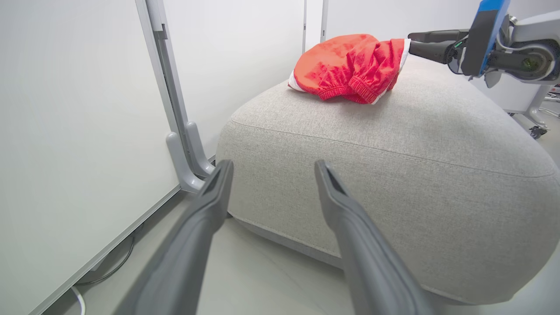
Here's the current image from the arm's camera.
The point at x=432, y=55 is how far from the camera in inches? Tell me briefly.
Approximately 12.4 inches.
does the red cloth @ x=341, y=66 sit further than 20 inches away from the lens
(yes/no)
no
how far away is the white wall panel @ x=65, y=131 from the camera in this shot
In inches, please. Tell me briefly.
Roughly 14.4 inches.
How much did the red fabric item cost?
Can't tell from the photo.
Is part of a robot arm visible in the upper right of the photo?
Yes, part of a robot arm is visible there.
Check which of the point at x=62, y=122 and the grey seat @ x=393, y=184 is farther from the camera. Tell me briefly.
My answer is the point at x=62, y=122.
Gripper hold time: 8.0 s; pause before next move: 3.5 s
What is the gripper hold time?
8.0 s
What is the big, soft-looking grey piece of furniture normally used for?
It is normally used for sitting on.
